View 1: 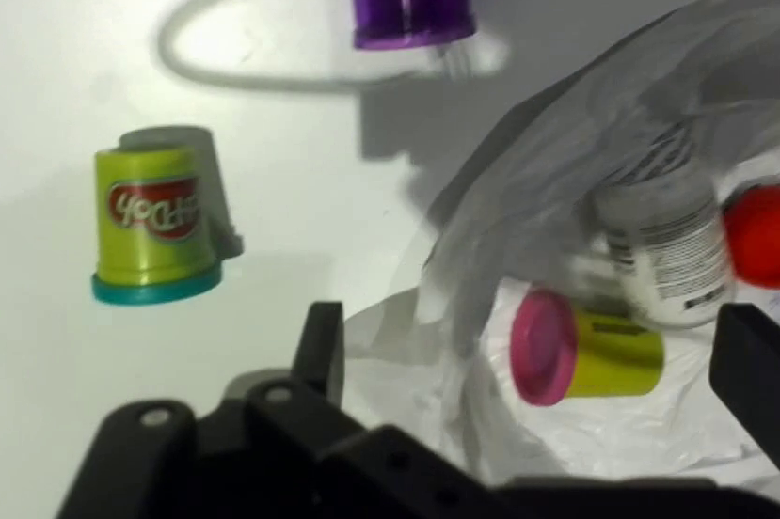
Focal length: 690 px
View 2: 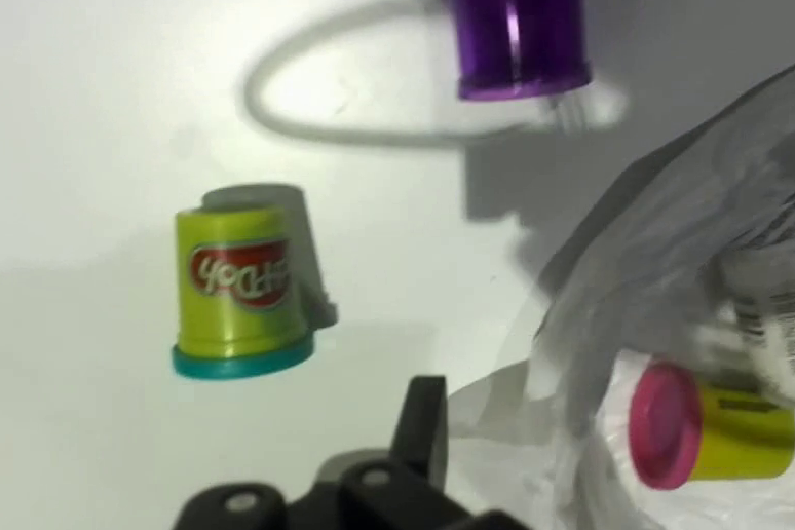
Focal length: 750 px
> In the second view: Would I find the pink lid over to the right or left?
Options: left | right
right
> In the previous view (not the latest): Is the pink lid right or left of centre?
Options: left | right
right
